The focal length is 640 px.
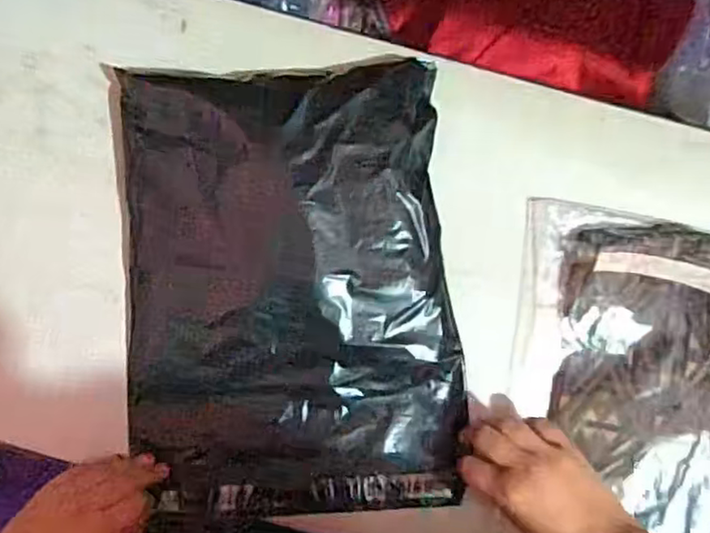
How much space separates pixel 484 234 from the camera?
2.270 feet

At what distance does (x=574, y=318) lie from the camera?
59.0 cm

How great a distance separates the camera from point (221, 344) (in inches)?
21.77

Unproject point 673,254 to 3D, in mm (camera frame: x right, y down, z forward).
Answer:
(275, -9, 594)

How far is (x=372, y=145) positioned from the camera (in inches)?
21.55

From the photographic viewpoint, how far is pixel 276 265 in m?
0.553

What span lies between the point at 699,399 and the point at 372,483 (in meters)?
0.290

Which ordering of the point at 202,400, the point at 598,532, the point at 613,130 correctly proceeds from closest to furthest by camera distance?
the point at 598,532, the point at 202,400, the point at 613,130

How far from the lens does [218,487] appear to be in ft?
1.785

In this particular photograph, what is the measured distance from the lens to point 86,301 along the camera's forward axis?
593mm

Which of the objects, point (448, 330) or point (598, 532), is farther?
point (448, 330)

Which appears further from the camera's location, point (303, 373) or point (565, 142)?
point (565, 142)

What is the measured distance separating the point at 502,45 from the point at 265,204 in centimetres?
50.7

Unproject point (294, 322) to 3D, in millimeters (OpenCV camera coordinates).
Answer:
(-55, 50, 558)

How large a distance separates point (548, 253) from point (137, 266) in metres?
0.365

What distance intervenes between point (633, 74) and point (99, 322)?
761 mm

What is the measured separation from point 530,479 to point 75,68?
21.05 inches

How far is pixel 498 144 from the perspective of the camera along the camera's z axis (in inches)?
26.66

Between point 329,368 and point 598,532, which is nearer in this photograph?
point 598,532

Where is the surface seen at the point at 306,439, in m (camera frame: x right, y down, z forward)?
(-0.045, 0.154, 0.559)

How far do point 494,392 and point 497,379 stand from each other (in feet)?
0.042

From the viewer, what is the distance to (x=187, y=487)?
540 millimetres

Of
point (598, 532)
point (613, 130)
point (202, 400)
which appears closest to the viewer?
point (598, 532)
